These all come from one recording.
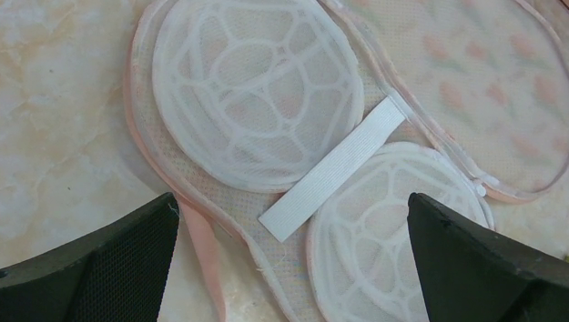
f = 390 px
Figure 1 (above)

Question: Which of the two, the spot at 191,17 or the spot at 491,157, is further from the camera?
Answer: the spot at 491,157

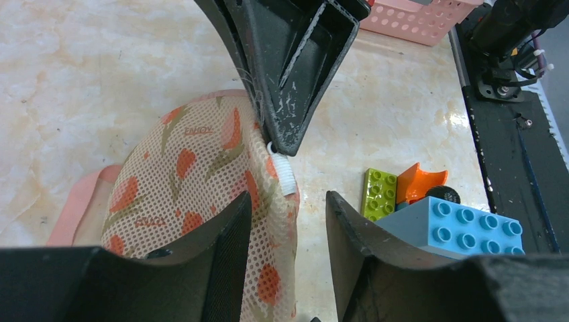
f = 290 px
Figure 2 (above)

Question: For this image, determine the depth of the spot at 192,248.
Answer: 3.0 inches

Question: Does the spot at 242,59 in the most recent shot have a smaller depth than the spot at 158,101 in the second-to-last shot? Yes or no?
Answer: yes

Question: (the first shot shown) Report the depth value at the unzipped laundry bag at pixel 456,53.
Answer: 13.6 inches

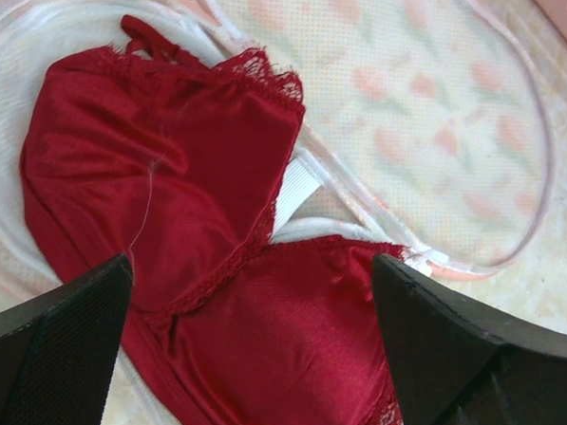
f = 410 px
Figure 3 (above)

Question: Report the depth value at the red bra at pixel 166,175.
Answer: 8.3 inches

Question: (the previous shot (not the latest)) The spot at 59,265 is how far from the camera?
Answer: 1.3 inches

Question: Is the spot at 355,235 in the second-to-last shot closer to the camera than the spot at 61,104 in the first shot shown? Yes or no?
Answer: yes

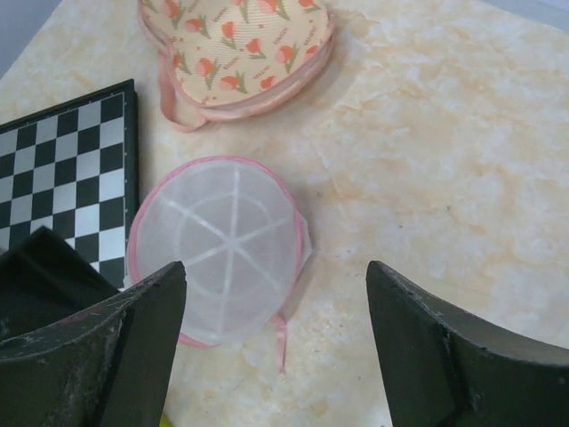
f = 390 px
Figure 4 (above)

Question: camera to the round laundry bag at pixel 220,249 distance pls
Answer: 12.5 inches

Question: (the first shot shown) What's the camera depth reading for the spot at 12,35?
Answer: 9.7 inches

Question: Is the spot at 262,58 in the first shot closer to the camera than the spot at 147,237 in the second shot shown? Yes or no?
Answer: no

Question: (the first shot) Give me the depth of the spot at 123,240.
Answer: 4.0 inches

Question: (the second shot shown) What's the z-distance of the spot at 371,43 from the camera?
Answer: 15.8 inches

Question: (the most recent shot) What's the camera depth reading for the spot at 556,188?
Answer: 13.2 inches

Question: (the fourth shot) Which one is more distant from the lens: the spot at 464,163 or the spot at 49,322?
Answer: the spot at 464,163

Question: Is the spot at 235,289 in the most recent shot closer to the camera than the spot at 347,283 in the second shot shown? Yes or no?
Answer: no

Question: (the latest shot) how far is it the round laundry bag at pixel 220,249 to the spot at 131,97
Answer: 11.1 inches

